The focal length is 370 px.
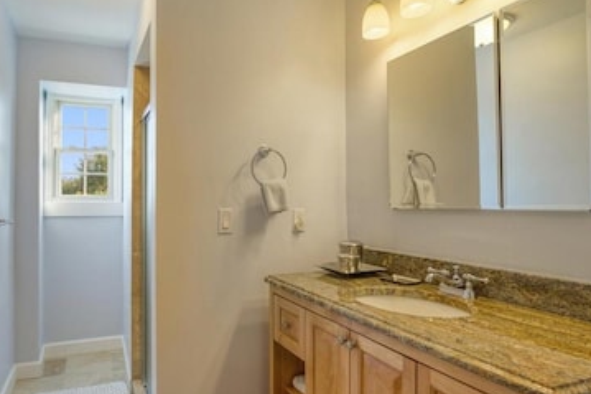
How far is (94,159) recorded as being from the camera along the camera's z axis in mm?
2889

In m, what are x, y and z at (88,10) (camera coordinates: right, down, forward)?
(-1.32, -1.18, 2.13)

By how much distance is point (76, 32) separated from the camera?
2373 mm

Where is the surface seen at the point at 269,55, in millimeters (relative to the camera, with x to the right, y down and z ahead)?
(-166, -711, 1903)

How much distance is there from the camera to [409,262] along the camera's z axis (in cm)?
178

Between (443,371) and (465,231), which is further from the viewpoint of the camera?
(465,231)

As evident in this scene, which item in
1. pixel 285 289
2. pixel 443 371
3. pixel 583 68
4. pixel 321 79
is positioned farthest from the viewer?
pixel 321 79

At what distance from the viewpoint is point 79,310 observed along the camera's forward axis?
8.91ft

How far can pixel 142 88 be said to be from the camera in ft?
7.09

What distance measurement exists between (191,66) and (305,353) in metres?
1.34

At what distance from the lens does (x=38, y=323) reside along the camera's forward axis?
2.34 m

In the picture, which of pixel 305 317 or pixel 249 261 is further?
pixel 249 261

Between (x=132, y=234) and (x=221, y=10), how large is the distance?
1.37 meters

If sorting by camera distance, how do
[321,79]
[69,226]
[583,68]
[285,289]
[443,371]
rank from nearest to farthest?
[443,371] < [583,68] < [285,289] < [321,79] < [69,226]

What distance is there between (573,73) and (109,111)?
2.94 m

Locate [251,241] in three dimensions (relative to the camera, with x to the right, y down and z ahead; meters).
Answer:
(-0.25, 0.22, 1.81)

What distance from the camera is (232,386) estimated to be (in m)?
1.73

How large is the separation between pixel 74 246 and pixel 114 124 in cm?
110

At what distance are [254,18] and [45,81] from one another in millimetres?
1703

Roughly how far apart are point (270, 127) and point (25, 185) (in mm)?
1860

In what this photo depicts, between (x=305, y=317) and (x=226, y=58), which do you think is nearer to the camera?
(x=305, y=317)

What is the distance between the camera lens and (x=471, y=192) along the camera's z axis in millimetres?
1578

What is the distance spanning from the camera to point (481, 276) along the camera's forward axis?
1503 millimetres
